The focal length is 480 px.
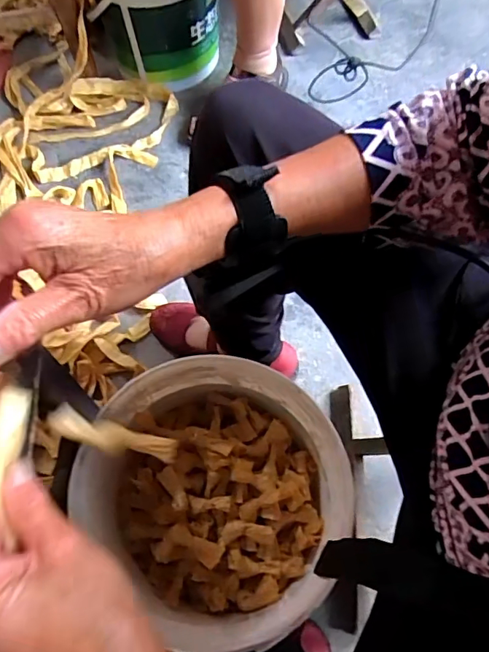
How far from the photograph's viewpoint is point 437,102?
287 millimetres

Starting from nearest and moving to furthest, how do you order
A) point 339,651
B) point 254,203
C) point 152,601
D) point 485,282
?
point 254,203, point 485,282, point 152,601, point 339,651

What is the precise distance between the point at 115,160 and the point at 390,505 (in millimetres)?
767

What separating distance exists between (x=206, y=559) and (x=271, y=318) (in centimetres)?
27.7

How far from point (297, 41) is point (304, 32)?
29 millimetres

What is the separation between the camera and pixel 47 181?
89.9cm

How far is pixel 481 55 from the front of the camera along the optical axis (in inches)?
42.18

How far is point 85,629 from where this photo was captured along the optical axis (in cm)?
18.9

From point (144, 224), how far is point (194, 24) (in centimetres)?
84.9

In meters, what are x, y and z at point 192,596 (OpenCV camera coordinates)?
(-0.062, 0.307, 0.538)

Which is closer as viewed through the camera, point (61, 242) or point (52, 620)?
point (52, 620)

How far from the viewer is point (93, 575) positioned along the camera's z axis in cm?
20.3

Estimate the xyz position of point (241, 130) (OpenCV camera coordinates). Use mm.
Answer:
(-4, -140, 348)

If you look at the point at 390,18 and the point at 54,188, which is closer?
the point at 54,188

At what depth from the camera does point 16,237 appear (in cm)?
21.0

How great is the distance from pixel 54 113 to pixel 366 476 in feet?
2.944

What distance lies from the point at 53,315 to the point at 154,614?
1.211 feet

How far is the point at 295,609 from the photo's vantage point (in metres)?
0.417

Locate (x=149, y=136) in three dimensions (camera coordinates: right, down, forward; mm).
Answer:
(-193, -375, 946)

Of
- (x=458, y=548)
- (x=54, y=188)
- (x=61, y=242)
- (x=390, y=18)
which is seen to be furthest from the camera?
(x=390, y=18)

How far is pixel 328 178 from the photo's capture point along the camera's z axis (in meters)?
0.275

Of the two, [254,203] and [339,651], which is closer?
[254,203]

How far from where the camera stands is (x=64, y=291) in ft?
0.732
